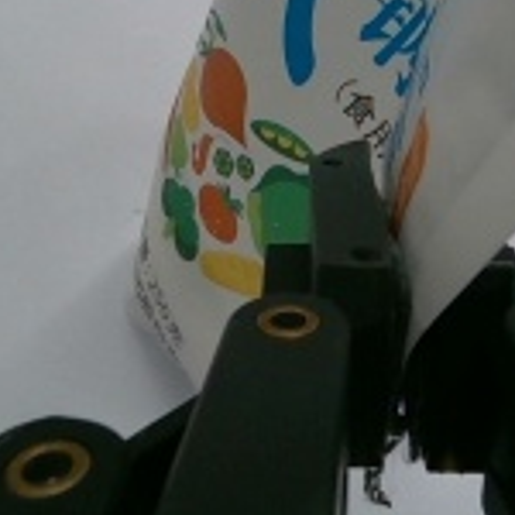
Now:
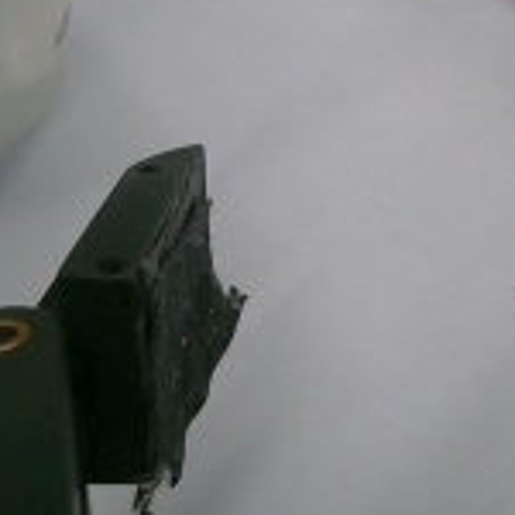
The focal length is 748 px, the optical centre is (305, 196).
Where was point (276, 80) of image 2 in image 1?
hidden
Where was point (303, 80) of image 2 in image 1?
hidden
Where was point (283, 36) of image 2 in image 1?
hidden
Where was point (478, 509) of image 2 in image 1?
out of view
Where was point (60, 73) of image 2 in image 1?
hidden
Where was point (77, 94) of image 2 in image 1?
hidden
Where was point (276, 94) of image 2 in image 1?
hidden
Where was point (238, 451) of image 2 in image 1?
out of view
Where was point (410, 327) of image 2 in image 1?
out of view
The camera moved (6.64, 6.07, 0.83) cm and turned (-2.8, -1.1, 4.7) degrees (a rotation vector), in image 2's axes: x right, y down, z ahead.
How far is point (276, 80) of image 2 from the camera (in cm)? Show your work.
Match in image 1: hidden, so can't triangulate
Estimated depth: about 20.0 cm
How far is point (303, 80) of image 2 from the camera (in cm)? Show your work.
Match in image 1: hidden, so can't triangulate
Estimated depth: about 20.3 cm
